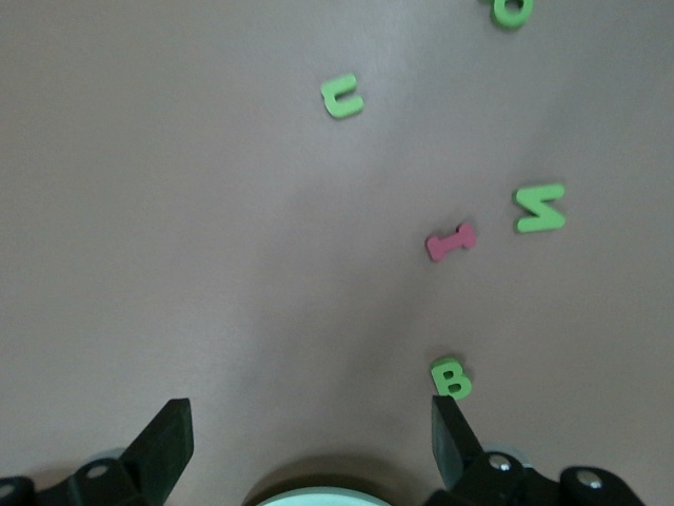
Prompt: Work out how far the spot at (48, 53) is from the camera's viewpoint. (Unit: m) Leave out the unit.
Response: 0.277

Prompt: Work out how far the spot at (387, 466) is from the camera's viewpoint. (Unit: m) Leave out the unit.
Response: 0.327

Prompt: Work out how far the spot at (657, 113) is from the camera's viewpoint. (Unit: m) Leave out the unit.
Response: 0.264

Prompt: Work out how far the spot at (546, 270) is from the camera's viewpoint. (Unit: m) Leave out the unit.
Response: 0.289

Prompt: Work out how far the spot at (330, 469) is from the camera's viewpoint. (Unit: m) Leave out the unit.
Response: 0.331

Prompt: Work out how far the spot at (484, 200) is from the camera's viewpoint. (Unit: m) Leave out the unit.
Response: 0.282

